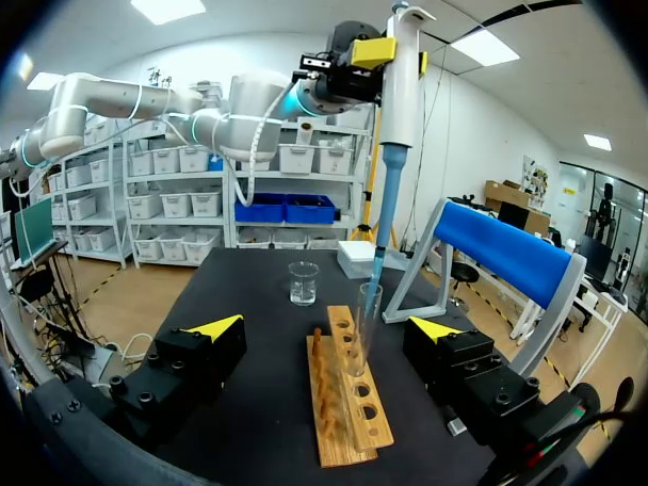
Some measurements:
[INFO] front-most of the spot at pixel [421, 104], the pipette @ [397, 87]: pipette @ [397, 87]
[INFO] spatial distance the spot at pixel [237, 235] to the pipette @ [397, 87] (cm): 204
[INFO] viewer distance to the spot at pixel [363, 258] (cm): 61
